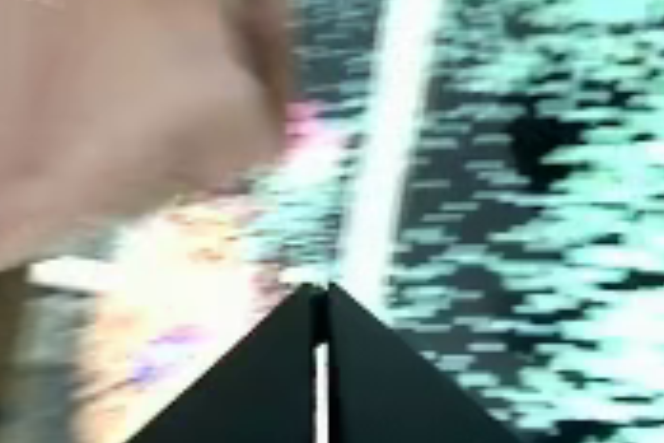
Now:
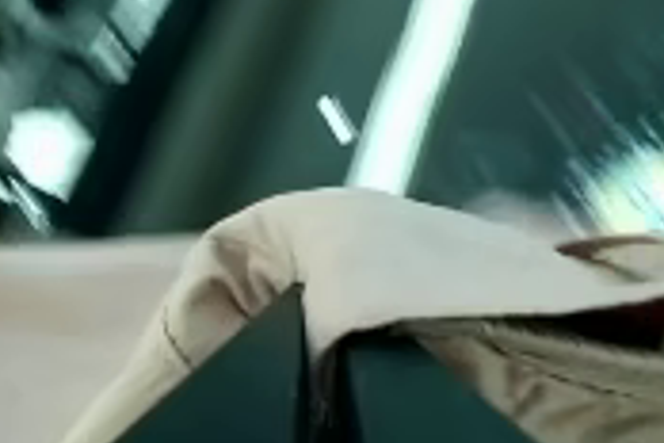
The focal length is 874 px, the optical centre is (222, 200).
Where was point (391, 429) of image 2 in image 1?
on the gripper
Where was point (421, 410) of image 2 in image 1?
on the gripper
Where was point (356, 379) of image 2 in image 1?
on the gripper
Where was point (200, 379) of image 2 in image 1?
on the gripper
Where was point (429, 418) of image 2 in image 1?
on the gripper
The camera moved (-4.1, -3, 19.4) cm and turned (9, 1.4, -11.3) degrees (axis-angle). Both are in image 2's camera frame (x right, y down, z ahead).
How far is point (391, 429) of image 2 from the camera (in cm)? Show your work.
Same point in image 1: it moves with the camera, so can't triangulate
Depth ~ 10.9 cm
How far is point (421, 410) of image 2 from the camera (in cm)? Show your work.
Same point in image 1: it moves with the camera, so can't triangulate
Depth ~ 11.0 cm
